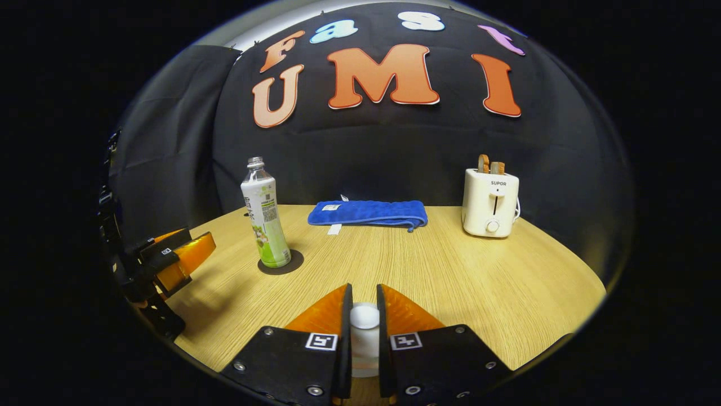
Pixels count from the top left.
### Give a pixel on a bottle, and its distance along the optical axis in centimetres. It may not be in the frame, in which case answer 'can't see it'.
(x=265, y=217), 24.8 centimeters

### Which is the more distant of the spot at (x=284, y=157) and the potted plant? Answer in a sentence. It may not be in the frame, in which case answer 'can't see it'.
can't see it

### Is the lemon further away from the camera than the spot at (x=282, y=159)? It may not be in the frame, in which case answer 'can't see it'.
can't see it

### Find the folded blue towel and give the pixel. It may not be in the frame, in which case answer 'can't see it'.
(x=369, y=213)

